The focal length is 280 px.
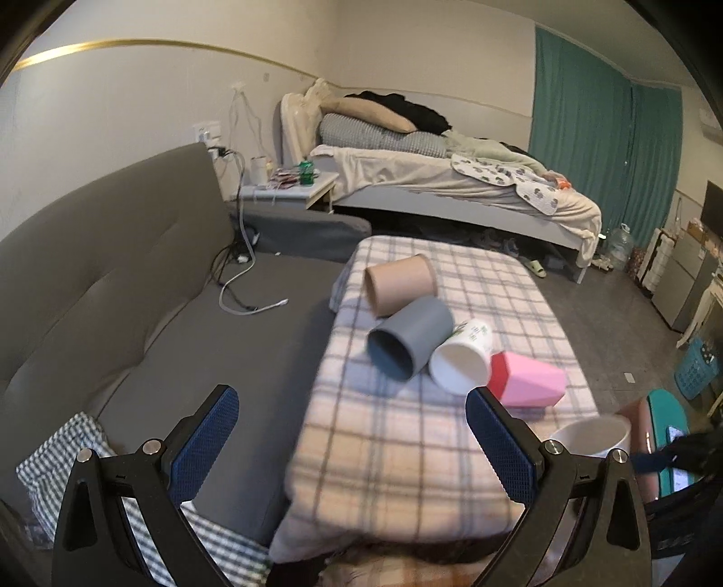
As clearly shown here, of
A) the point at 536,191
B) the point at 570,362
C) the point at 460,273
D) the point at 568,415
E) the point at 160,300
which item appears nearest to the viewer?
the point at 568,415

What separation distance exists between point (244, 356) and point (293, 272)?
366 mm

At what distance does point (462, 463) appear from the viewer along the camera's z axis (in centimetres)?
23.6

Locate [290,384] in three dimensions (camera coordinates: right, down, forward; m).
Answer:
(-0.127, 0.158, 0.557)

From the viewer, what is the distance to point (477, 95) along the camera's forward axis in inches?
80.63

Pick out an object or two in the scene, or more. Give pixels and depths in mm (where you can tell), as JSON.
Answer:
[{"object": "white leaf-print cup", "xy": [464, 361], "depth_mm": 286}, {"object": "pink cup", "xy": [529, 380], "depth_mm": 250}, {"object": "dark grey cup", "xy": [409, 343], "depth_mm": 284}, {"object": "tan cup", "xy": [400, 283], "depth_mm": 371}, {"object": "bed", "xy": [451, 189], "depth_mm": 1424}, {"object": "checked cloth", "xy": [55, 464]}]

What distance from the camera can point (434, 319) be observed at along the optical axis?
0.319 metres

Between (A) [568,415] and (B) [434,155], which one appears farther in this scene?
(B) [434,155]

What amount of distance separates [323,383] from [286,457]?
0.747 feet

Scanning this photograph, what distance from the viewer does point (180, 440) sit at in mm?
67

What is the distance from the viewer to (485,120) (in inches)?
86.52

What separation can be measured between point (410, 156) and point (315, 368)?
1.409 meters

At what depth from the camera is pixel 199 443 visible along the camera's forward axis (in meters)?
0.073

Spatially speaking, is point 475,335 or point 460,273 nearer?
point 475,335

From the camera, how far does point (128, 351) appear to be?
0.528 m

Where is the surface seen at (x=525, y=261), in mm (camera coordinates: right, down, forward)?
(1204, -328, 1637)

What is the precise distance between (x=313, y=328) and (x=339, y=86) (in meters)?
2.798

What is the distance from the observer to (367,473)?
0.759 feet
